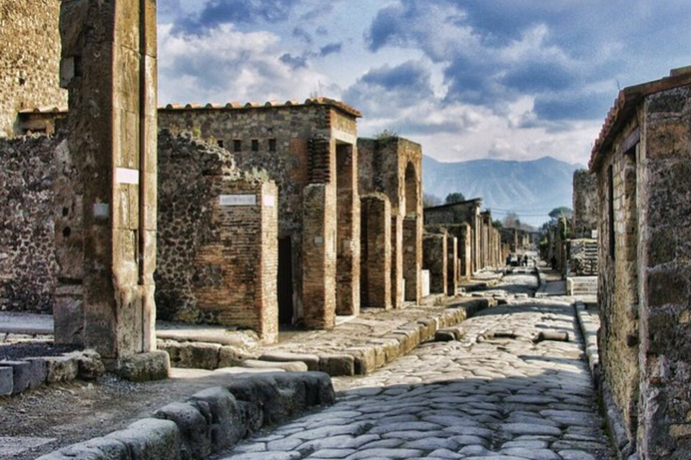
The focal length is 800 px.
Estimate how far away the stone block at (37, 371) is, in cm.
753.1
